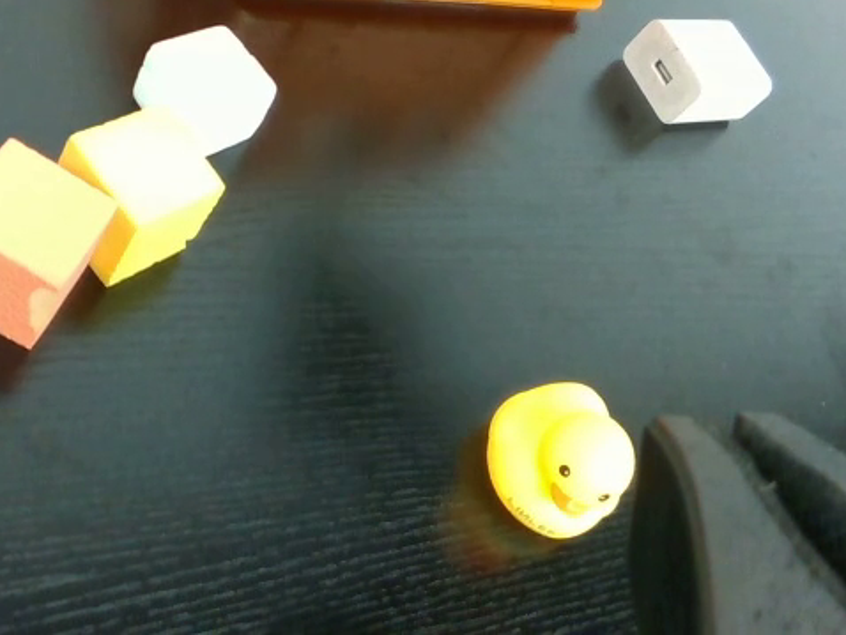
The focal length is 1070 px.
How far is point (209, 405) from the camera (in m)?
0.333
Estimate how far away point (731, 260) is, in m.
0.494
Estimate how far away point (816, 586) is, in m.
0.078
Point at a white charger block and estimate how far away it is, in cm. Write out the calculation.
Position in the image: (694, 68)
Opposite edges: (662, 19), (729, 119)
Span in the image = √((729 - 662)² + (119 - 19)²) = 120 px
True span ≈ 6.0 cm
Depth = focal length × true span / span in the image = 1070 × 6.0 / 120 = 53.5 cm
